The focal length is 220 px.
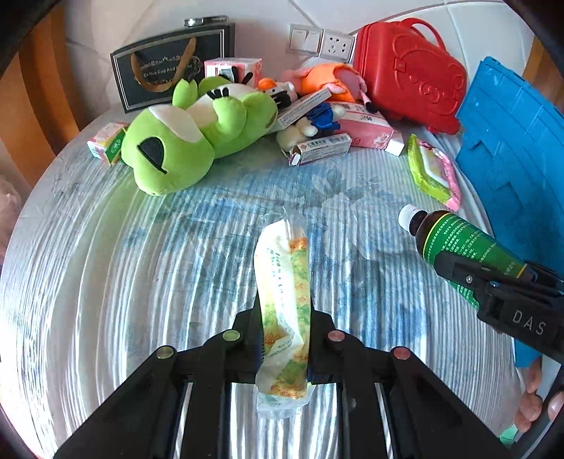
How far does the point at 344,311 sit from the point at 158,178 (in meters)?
0.224

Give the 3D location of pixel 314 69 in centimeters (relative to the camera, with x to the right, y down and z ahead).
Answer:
(5.8, -29.3, 28.8)

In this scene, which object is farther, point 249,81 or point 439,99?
point 439,99

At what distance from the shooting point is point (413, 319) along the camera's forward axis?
0.194 meters

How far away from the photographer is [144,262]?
19.7cm

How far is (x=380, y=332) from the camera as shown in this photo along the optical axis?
18.6 cm

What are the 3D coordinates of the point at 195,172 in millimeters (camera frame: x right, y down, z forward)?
(-90, -71, 209)

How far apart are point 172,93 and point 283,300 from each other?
49.5 centimetres

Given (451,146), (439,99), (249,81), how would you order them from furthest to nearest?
(451,146) → (439,99) → (249,81)

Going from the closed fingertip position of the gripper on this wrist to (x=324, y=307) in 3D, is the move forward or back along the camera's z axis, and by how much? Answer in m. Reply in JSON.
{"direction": "forward", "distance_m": 0.065}

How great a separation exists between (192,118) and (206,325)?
0.217 metres

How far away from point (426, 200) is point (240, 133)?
290mm

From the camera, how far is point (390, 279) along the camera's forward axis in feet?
0.711

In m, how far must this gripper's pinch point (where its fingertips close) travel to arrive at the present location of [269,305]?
0.052

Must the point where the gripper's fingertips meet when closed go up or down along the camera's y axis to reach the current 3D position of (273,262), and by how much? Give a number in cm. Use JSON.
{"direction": "up", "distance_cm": 2.7}

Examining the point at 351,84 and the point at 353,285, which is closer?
the point at 353,285

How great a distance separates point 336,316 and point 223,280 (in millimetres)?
113

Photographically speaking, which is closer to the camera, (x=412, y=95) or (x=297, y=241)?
(x=297, y=241)

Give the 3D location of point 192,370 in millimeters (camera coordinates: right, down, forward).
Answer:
(-32, 47, 63)

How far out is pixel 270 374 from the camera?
7.1 centimetres

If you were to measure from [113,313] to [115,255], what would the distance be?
67mm

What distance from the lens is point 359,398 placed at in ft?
0.155

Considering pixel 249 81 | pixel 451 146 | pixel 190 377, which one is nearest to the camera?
pixel 190 377

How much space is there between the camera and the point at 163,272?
19.6cm

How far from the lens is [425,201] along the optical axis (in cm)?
28.3

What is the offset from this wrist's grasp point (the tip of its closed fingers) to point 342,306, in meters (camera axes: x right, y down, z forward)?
(0.060, 0.030, 0.067)

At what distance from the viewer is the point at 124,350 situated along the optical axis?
5.84 inches
